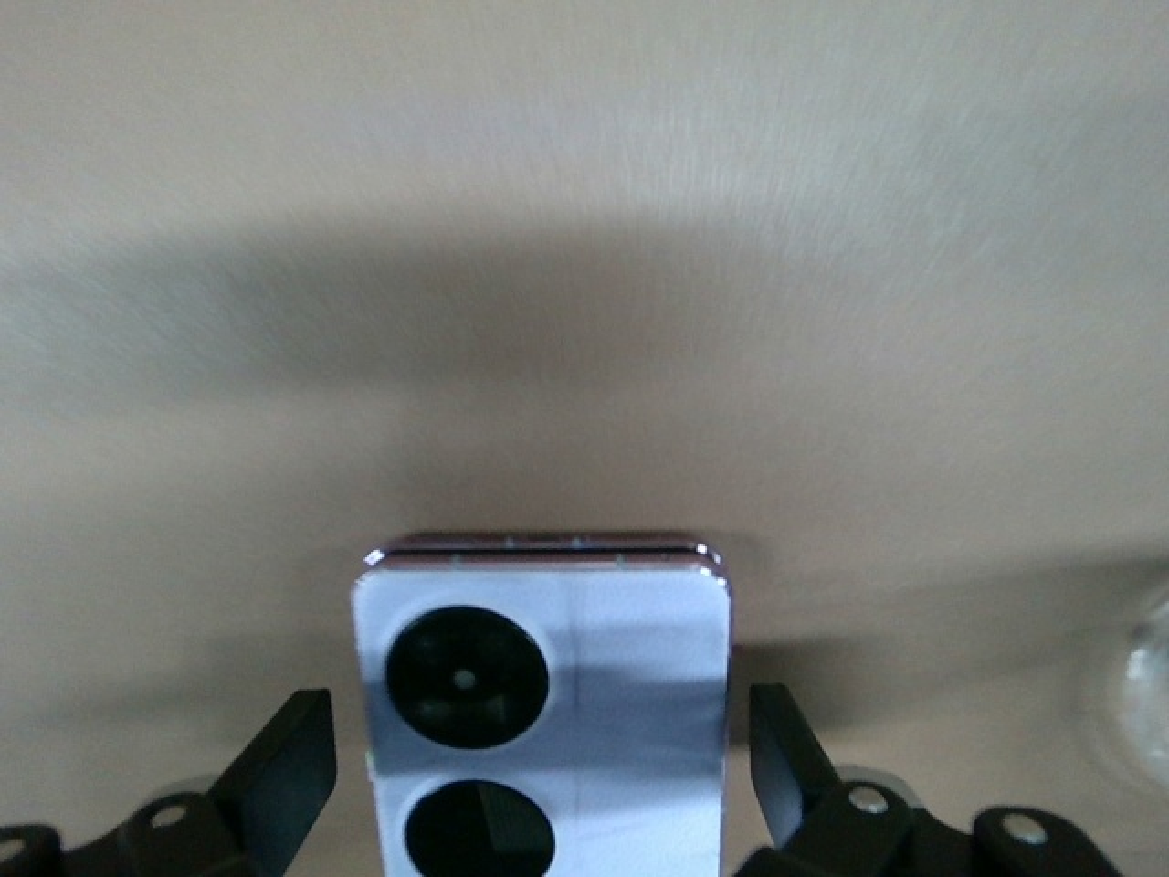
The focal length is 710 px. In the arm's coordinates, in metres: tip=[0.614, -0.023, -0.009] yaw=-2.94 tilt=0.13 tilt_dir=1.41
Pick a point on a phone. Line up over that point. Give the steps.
Phone: at (545, 667)
Spot straight below the gripper: (542, 698)
Gap right in the picture ≈ 0.003 m
Gap up in the picture ≈ 0.018 m
Picture right, in the arm's axes = (cos(yaw), sin(yaw)) = (cos(-2.94), sin(-2.94)) = (-0.980, -0.200)
Picture up, in the arm's axes = (-sin(yaw), cos(yaw)) = (0.200, -0.980)
Move = gap right × picture right + gap up × picture up = 0.003 × (-0.980, -0.200) + 0.018 × (0.200, -0.980) = (0.001, -0.018) m
Target = tip + move = (0.614, -0.023) + (0.001, -0.018) = (0.615, -0.041) m
Distance to move = √(0.001² + (-0.018)²) = 0.018 m
Already lined up (within 0.02 m)? 0.018 < 0.02, so yes
